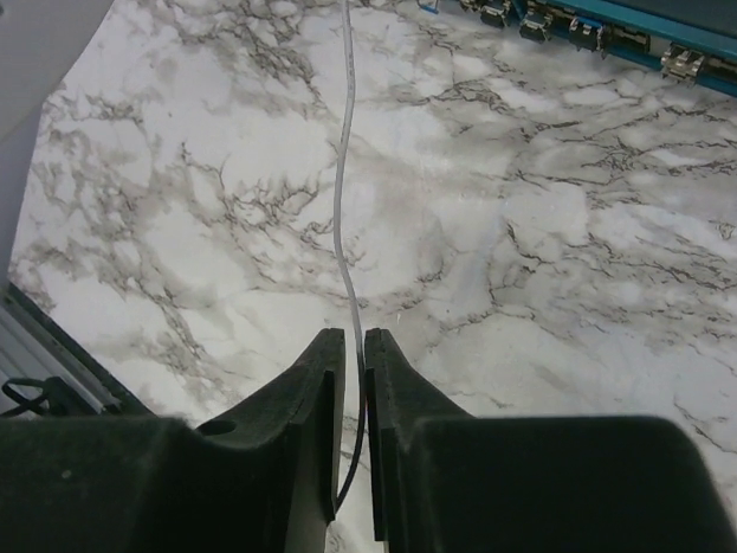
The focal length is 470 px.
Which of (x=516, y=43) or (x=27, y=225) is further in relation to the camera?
(x=27, y=225)

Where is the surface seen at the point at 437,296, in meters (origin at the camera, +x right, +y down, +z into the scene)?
(0.039, 0.011, 0.263)

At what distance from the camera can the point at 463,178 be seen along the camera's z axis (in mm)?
257

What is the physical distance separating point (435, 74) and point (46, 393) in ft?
1.537

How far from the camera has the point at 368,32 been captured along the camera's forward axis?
291 mm

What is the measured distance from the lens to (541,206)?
23.5cm

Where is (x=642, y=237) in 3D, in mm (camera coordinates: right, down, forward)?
(127, -18, 211)

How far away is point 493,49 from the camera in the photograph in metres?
0.249

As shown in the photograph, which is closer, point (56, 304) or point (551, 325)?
point (551, 325)

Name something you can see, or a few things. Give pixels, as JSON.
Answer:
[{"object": "very thin white wire", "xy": [341, 171]}]

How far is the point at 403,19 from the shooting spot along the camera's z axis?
0.278 m

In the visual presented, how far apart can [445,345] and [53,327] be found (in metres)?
0.436

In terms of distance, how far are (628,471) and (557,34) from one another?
9.64 inches

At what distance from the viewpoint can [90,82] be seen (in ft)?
1.490

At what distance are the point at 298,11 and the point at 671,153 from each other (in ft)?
0.827

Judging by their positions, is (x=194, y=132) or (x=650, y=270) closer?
(x=650, y=270)

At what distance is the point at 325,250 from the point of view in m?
0.304

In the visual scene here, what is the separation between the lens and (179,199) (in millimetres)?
381
